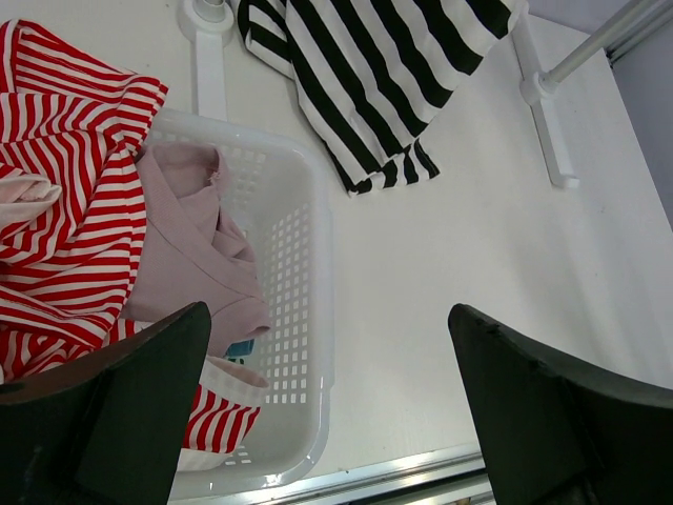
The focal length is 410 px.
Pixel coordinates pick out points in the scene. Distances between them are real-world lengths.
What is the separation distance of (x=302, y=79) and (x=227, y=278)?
0.282 m

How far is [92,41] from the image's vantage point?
1.379 ft

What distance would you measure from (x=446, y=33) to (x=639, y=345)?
53.6 centimetres

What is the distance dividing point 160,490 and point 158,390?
0.026 metres

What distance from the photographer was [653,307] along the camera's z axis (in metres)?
0.640

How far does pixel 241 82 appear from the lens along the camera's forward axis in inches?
18.74

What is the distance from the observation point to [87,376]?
3.07 inches

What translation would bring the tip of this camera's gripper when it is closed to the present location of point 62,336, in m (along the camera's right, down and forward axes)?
(-0.140, 0.022, 0.060)

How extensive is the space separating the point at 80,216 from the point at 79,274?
3.5cm

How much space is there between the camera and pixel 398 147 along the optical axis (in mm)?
436

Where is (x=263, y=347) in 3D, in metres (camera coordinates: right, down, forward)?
(-0.065, 0.079, 0.357)

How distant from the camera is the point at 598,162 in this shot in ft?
2.324

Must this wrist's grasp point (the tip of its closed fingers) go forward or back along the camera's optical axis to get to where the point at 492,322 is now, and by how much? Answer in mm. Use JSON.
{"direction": "back", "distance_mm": 33}

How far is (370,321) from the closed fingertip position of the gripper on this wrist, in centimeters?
30.0

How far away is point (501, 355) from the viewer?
0.103m

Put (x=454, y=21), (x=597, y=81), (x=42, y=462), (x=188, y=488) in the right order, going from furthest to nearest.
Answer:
(x=597, y=81) > (x=454, y=21) > (x=188, y=488) > (x=42, y=462)

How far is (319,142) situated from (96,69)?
25.1 cm

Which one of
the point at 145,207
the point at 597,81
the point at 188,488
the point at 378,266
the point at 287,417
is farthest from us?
the point at 597,81

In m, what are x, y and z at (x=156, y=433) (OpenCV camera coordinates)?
(-0.045, 0.044, 0.101)

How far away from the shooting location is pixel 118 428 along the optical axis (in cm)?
8.4

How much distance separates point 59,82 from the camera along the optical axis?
27.2 cm

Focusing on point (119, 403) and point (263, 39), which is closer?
point (119, 403)

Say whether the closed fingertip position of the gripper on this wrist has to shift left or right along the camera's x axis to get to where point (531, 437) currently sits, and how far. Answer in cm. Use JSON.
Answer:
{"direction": "right", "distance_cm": 4.4}

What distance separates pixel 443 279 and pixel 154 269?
342 millimetres

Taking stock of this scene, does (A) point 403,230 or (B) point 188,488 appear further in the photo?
(A) point 403,230

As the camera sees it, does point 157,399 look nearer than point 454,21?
Yes

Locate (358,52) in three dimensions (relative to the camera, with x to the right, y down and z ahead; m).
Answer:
(0.022, -0.220, 0.439)
